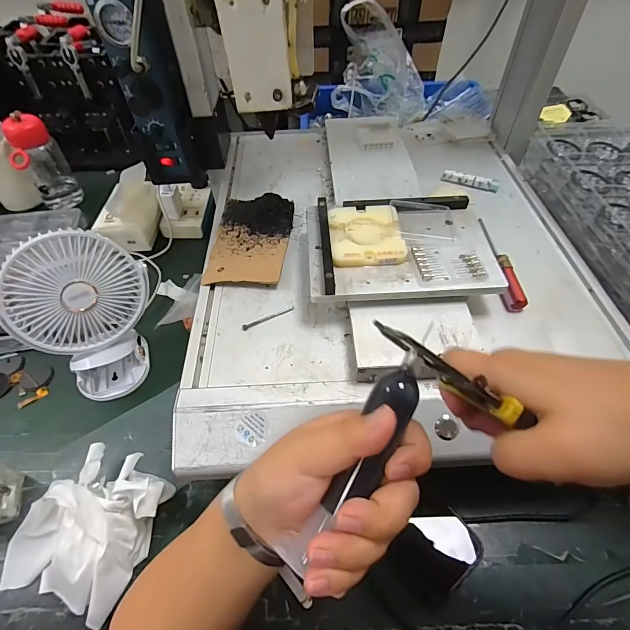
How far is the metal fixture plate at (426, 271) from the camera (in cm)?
41.5
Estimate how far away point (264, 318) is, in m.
0.402
